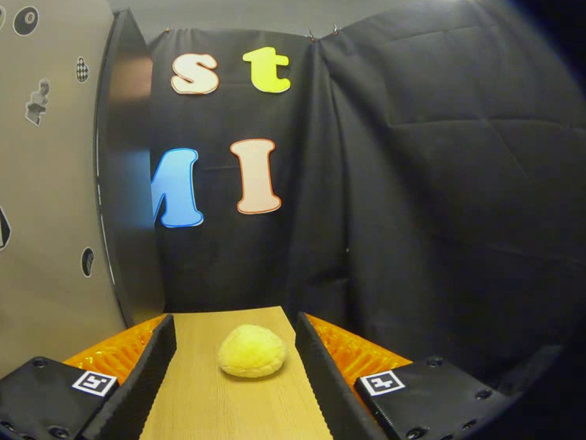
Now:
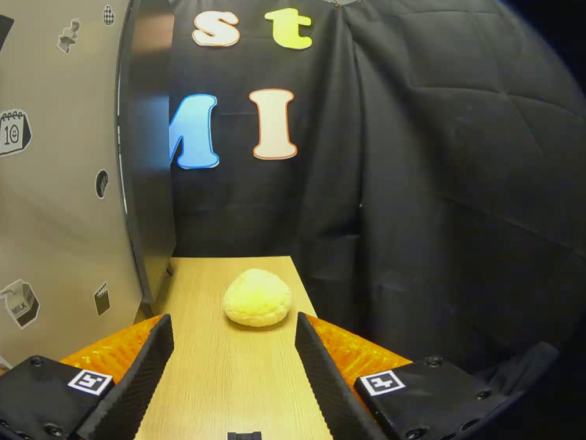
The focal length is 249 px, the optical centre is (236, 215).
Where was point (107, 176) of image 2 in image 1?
[92, 253]
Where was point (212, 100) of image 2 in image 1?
[193, 154]
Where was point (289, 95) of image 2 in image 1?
[270, 145]
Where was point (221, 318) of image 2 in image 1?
[217, 372]
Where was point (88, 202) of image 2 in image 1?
[76, 283]
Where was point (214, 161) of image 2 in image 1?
[198, 218]
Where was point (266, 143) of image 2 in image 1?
[250, 197]
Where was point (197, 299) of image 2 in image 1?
[191, 355]
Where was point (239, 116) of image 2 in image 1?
[221, 170]
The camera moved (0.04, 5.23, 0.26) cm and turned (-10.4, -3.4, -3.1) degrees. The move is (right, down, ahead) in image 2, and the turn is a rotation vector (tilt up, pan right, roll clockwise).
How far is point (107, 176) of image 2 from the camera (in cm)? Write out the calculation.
In image 1: (92, 253)
Lens distortion: too large to triangulate
Estimated depth: about 30.1 cm
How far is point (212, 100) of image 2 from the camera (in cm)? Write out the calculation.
In image 1: (193, 154)
Lens distortion: too large to triangulate
Estimated depth: about 73.6 cm
